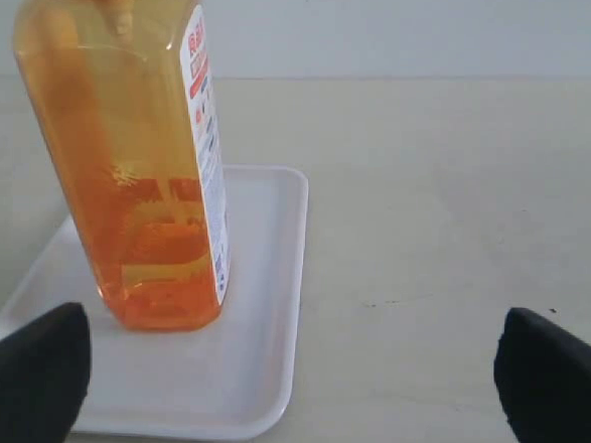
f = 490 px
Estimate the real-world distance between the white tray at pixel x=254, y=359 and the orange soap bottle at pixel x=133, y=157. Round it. 14 cm
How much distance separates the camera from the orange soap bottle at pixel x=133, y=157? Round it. 25 cm
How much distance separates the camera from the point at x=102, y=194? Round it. 26 cm
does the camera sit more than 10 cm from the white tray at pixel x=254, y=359 yes
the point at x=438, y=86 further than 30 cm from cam yes
